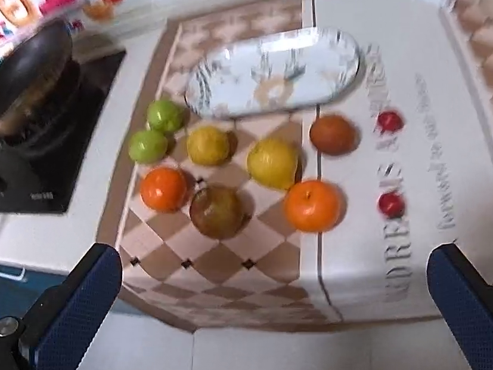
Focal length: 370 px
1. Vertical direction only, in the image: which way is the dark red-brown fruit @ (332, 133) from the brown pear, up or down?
up
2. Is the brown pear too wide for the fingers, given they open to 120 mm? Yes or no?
no
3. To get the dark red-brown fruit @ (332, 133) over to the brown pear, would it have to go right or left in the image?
left
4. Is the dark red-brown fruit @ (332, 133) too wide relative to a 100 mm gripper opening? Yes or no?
no
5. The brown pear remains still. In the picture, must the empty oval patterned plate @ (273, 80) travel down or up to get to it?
down
